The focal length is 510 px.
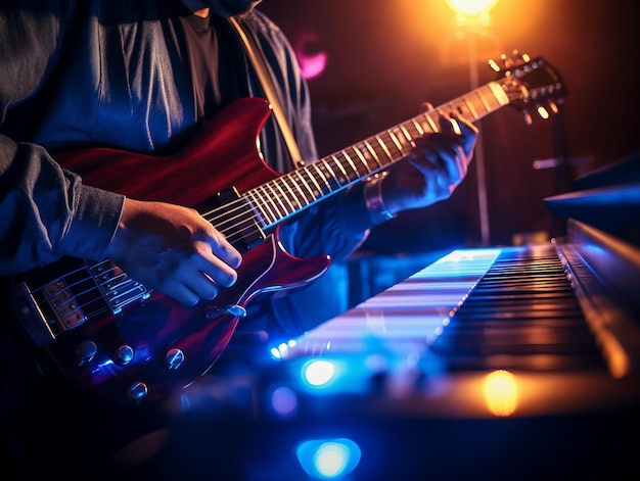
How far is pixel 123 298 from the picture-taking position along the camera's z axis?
2.95 feet

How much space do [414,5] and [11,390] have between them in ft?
15.0

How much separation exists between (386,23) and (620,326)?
15.3 feet

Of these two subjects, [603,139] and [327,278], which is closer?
[327,278]

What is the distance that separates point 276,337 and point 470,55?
359 cm

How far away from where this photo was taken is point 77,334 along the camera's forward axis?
2.76 ft

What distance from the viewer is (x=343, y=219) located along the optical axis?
160 centimetres

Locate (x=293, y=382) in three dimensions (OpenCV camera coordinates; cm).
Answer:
(-1, 7, 26)

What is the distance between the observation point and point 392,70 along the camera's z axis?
4.85 m

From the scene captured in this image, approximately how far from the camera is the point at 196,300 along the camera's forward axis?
938mm

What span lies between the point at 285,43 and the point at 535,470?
1.75m

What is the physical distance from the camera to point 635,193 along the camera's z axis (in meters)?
0.51

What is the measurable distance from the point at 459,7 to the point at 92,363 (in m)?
3.39

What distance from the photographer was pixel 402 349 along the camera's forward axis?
34cm

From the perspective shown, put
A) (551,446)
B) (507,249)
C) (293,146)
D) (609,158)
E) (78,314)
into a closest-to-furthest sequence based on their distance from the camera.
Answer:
(551,446)
(78,314)
(507,249)
(293,146)
(609,158)

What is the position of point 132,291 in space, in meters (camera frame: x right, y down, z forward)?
(-0.34, 0.09, 0.92)

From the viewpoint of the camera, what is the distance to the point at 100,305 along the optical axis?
88 centimetres

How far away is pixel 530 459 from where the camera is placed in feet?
0.70

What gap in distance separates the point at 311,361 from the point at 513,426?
0.42 feet

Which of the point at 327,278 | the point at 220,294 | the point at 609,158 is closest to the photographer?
the point at 220,294

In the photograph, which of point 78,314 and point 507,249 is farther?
point 507,249

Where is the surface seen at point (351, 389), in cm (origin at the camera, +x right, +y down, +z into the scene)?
(1, 7, 24)

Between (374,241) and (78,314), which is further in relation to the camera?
(374,241)
